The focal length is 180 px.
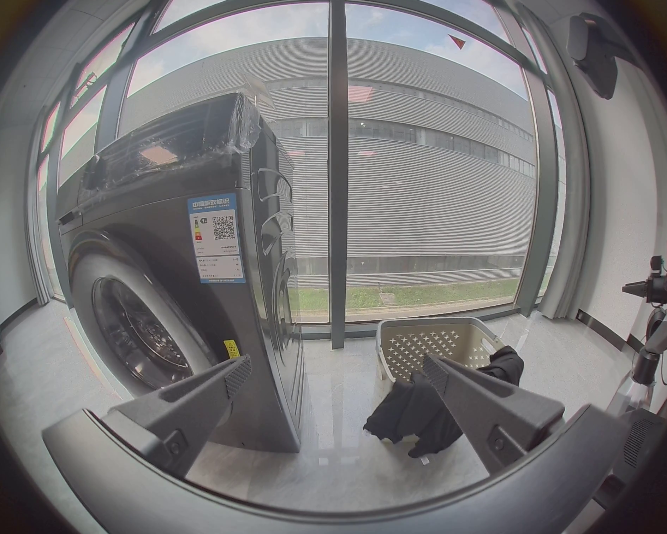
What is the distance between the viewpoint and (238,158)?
168mm

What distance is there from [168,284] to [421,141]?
105.5 cm

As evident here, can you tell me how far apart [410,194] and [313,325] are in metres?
0.86

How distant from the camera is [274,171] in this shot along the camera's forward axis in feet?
1.00

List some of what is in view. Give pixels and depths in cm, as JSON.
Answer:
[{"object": "dark grey front-loading washing machine", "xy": [171, 277], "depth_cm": 20.5}]

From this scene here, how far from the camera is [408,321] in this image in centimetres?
54.5

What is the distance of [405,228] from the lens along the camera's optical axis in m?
0.87

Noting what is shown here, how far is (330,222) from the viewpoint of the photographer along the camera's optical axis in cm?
70.4

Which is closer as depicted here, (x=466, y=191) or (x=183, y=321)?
(x=183, y=321)

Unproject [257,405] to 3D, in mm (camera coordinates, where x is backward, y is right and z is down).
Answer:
(-301, -153, 282)

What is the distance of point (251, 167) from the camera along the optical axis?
7.70 inches

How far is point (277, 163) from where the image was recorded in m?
0.32

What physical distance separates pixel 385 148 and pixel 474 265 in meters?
0.86

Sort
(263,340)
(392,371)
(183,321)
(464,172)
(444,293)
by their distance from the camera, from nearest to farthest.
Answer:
(183,321) → (263,340) → (392,371) → (464,172) → (444,293)

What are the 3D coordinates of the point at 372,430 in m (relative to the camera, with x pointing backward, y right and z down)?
(-0.358, 0.098, 0.409)

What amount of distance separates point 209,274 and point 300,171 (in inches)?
27.25

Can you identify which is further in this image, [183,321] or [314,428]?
[314,428]

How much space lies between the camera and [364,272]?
3.070 feet
